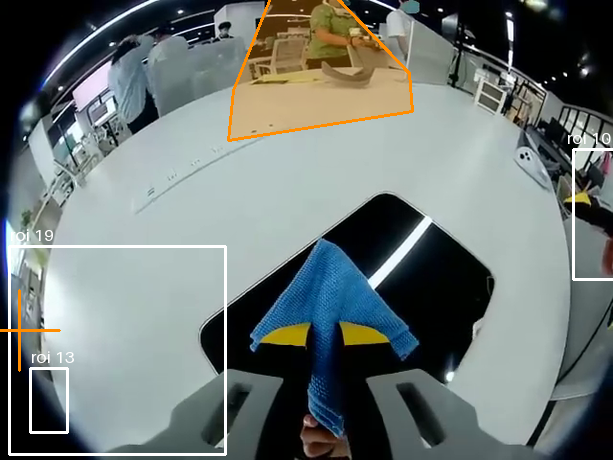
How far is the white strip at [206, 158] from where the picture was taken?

11 inches

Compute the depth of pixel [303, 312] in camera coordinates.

5 inches

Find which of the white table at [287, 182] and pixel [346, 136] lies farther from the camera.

pixel [346, 136]

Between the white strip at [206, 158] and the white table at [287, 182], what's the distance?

6 inches

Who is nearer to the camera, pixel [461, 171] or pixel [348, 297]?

pixel [348, 297]

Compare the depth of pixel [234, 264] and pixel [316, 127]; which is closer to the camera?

pixel [234, 264]

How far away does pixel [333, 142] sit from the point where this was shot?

11 inches

